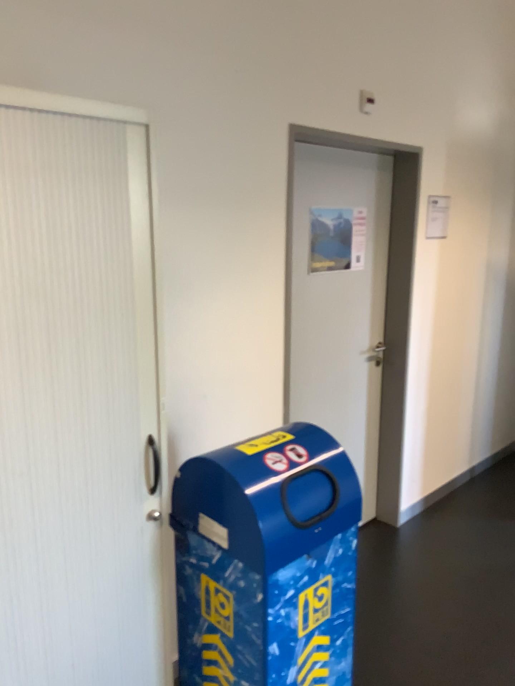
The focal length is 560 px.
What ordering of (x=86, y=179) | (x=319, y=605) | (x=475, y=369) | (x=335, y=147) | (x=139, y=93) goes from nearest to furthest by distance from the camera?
1. (x=86, y=179)
2. (x=319, y=605)
3. (x=139, y=93)
4. (x=335, y=147)
5. (x=475, y=369)

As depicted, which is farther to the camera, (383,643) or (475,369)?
(475,369)

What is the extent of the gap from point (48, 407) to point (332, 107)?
1723 mm

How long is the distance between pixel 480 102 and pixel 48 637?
127 inches

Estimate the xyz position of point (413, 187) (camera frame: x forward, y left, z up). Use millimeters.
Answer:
(2834, -788, 744)

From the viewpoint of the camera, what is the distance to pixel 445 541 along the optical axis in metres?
2.97

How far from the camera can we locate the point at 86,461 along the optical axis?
1.23 metres

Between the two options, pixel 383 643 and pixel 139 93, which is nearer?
pixel 139 93

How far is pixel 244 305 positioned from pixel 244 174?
0.47 m

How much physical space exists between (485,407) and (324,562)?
8.68ft

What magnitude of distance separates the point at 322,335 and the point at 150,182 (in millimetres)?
1234

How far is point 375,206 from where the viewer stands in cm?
285

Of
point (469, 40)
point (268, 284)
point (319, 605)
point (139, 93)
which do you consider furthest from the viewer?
point (469, 40)

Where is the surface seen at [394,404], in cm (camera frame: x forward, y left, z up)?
(311, -76, -38)

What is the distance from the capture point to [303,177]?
2.39 meters

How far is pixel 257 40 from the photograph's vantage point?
1954mm

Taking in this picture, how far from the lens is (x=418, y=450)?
327 cm

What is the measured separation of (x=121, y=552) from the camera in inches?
52.4

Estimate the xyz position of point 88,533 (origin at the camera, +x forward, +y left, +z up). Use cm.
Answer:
(126, 38, -44)

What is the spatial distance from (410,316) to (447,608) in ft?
4.58

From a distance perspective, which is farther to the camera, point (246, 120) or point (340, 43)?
point (340, 43)

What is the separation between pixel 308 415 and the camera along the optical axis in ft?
8.87

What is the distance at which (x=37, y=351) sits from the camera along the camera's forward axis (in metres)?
1.12
